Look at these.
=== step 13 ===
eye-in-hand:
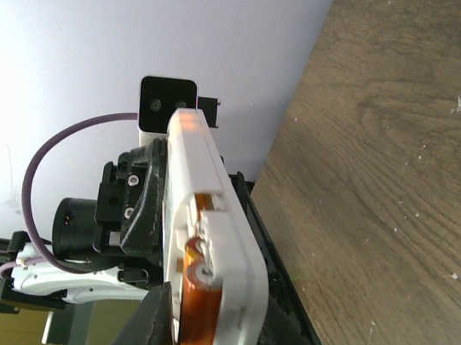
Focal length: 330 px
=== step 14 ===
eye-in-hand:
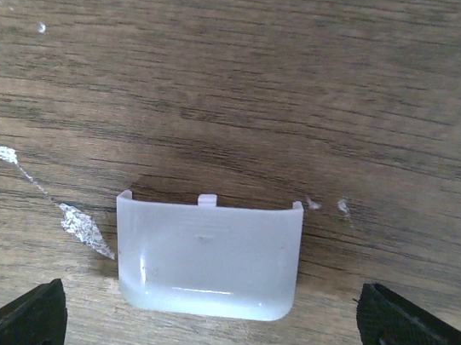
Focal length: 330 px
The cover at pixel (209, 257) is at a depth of 9cm.
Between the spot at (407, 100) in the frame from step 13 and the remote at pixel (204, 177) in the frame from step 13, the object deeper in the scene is the spot at (407, 100) in the frame from step 13.
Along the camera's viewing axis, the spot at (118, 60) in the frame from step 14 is 10cm out.
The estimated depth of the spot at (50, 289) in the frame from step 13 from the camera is 42cm.
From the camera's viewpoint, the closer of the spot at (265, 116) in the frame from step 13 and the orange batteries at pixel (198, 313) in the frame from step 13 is the orange batteries at pixel (198, 313) in the frame from step 13.
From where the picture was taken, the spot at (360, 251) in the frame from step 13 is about 41cm away.
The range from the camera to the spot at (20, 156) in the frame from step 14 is 10cm.
